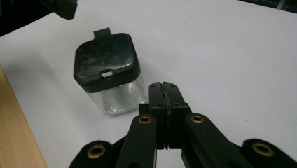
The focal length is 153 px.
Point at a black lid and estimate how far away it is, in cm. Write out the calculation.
Pixel: (105, 62)
Edge pixels: (74, 68), (134, 50)
Apparent size = sqrt((134 - 74)^2 + (68 - 50)^2) = 63 px
Physical size: about 7.1 cm
Depth = focal length * physical size / apparent size = 153 * 7.1 / 63 = 17.2 cm
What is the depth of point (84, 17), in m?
0.415
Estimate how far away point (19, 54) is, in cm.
35.0
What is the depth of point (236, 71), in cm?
24.8
